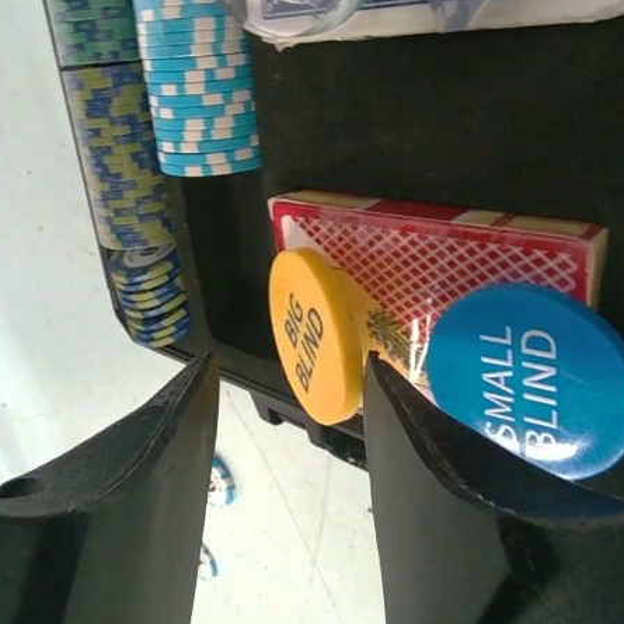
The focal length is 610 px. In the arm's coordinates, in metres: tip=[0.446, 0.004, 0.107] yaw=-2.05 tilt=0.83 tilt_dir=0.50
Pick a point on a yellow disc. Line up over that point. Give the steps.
Yellow disc: at (321, 302)
Spot straight below the gripper: (336, 341)
Gap right in the image ~ -0.007 m
Gap up in the image ~ 0.009 m
Image right, in the arm's axes = (cos(yaw), sin(yaw)) = (cos(-2.05), sin(-2.05)) = (-0.461, -0.887)
Image up, in the arm's axes = (-sin(yaw), cos(yaw)) = (0.887, -0.461)
Move = gap right * image right + gap up * image up = -0.007 * (-0.461, -0.887) + 0.009 * (0.887, -0.461) = (0.011, 0.002) m
New position = tip + move = (0.446, 0.004) + (0.011, 0.002) = (0.457, 0.006) m
Distance to move = sqrt(0.011**2 + 0.002**2) = 0.011 m
Lined up already (within 0.02 m)? 0.011 < 0.02, so yes
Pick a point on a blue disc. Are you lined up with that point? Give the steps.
Blue disc: at (532, 368)
Spot straight below the gripper: (336, 341)
Gap right in the image ~ 0.049 m
Gap up in the image ~ 0.010 m (as if seen from straight overhead; perspective puts the point's pixel below the landing spot)
Image right, in the arm's axes = (cos(yaw), sin(yaw)) = (cos(-2.05), sin(-2.05)) = (-0.461, -0.887)
Image up, in the arm's axes = (-sin(yaw), cos(yaw)) = (0.887, -0.461)
Move = gap right * image right + gap up * image up = 0.049 * (-0.461, -0.887) + 0.010 * (0.887, -0.461) = (-0.014, -0.048) m
New position = tip + move = (0.446, 0.004) + (-0.014, -0.048) = (0.432, -0.044) m
Distance to move = sqrt((-0.014)**2 + (-0.048)**2) = 0.050 m
Lined up (within 0.02 m)? 0.050 >= 0.02, so no
